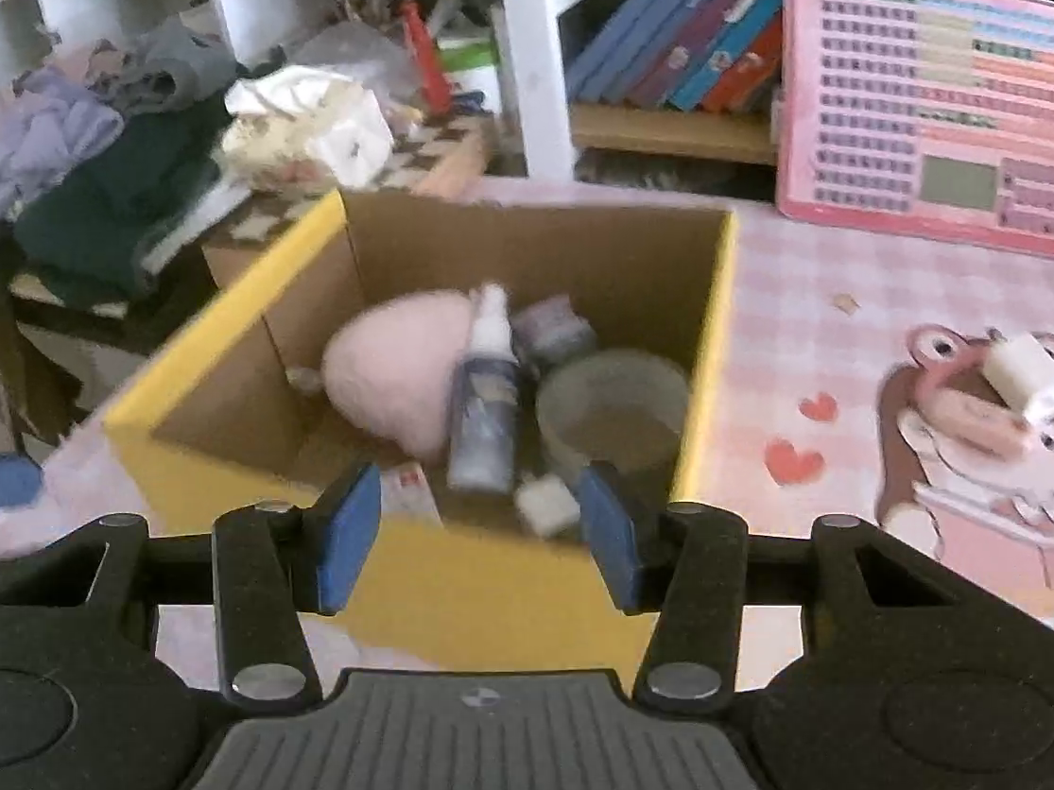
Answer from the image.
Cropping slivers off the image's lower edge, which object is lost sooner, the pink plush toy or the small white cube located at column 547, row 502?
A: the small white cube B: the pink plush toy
A

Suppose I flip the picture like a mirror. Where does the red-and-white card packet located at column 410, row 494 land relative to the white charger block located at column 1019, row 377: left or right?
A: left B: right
B

